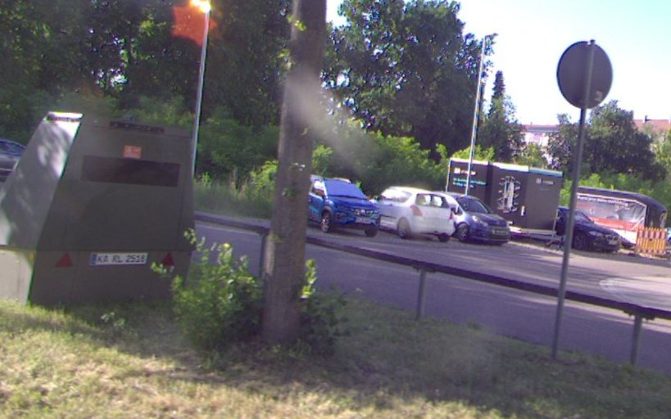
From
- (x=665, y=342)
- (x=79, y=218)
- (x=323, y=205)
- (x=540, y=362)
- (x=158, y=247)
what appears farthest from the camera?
(x=323, y=205)

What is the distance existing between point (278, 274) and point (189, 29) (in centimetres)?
6646

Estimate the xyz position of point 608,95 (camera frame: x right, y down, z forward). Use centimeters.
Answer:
(252, -103, 718)

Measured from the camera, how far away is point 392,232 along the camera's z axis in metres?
26.9

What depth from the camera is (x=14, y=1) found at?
68007mm

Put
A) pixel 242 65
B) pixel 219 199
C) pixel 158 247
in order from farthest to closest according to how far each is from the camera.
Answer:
pixel 242 65 → pixel 219 199 → pixel 158 247

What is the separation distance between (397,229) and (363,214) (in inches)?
92.9

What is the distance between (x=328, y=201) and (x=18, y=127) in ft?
95.9

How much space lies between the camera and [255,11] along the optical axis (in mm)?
69289

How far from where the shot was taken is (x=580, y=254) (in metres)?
27.2

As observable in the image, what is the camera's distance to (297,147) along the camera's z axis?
20.5 ft

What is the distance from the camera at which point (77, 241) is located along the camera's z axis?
7714 mm

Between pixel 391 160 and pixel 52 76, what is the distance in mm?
42679

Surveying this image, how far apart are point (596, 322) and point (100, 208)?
6.58 m

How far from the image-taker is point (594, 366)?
7.09m

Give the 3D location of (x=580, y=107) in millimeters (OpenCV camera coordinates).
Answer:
(2226, -903, 7109)

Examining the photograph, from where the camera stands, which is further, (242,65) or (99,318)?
(242,65)

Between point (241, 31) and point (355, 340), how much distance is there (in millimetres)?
62574

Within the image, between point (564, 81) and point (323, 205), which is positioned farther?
point (323, 205)

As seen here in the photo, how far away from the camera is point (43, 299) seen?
7734mm

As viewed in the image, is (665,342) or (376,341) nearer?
(376,341)

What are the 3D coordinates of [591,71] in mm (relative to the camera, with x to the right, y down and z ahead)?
(2311, -1216, 7073)

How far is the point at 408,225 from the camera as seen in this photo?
964 inches
